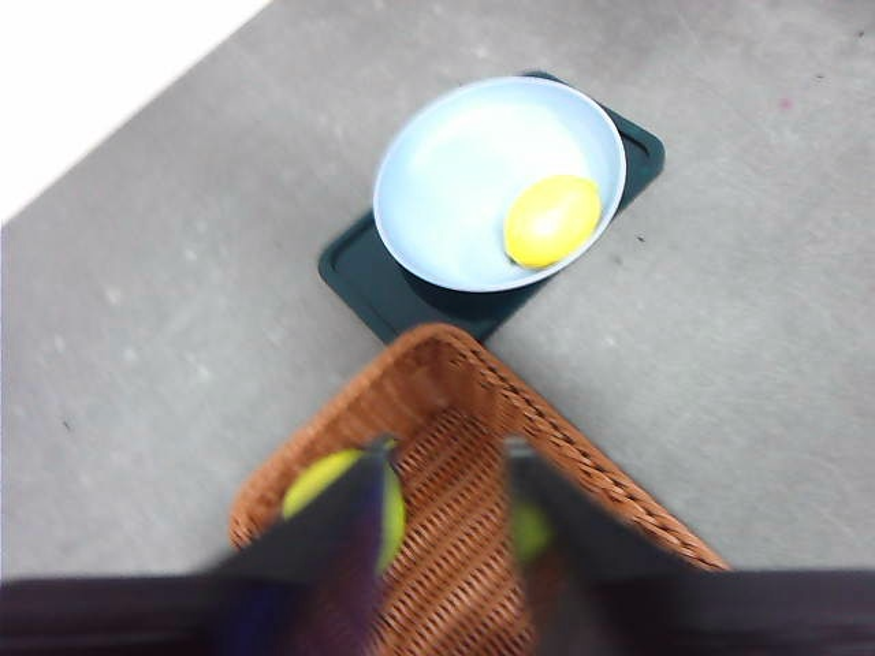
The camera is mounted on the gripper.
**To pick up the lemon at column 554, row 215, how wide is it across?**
Just about 78 mm.

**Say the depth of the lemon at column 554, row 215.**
441 mm, roughly.

